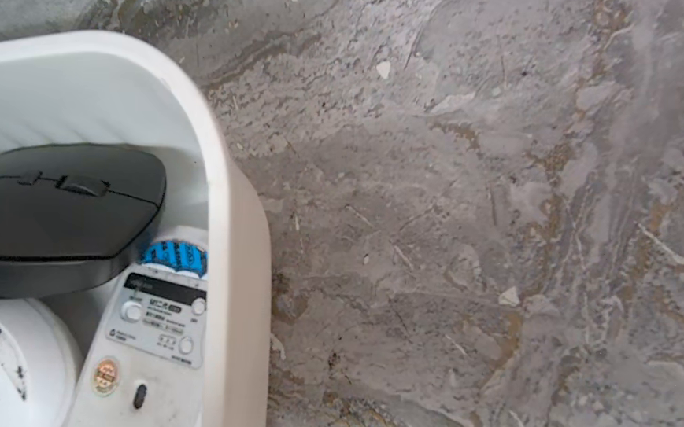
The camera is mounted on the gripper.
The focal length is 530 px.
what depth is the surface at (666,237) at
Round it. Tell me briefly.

The camera sees the surface at (666,237) at a depth of 17 centimeters.

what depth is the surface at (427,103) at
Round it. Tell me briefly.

The camera sees the surface at (427,103) at a depth of 19 centimeters.

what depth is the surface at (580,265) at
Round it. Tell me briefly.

The camera sees the surface at (580,265) at a depth of 17 centimeters.

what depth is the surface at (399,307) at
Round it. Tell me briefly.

The camera sees the surface at (399,307) at a depth of 18 centimeters.

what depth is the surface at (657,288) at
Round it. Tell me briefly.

The camera sees the surface at (657,288) at a depth of 16 centimeters.

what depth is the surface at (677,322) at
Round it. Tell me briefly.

The camera sees the surface at (677,322) at a depth of 16 centimeters.

